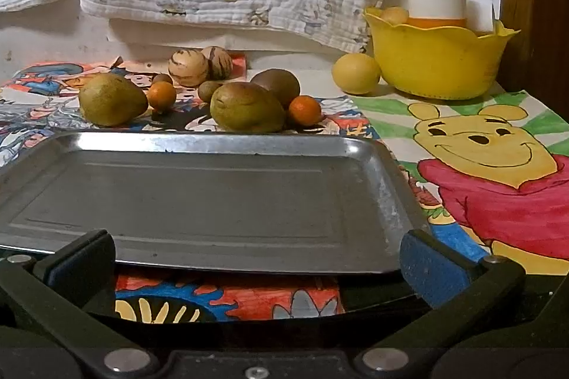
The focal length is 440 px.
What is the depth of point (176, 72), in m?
0.579
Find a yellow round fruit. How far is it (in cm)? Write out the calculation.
Position in the image: (355, 73)
Endpoints: (332, 72), (380, 76)
Size in the image = √((380 − 332)² + (76 − 72)²) = 48 px
Real size ≈ 6.3 cm
Depth = focal length × real size / size in the image = 440 × 6.3 / 48 = 57.8 cm
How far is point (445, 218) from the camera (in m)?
0.239
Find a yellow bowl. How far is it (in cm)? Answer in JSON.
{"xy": [440, 62], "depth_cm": 48.5}
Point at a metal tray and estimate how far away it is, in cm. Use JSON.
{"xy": [181, 200], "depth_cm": 30.5}
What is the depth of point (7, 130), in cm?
40.7
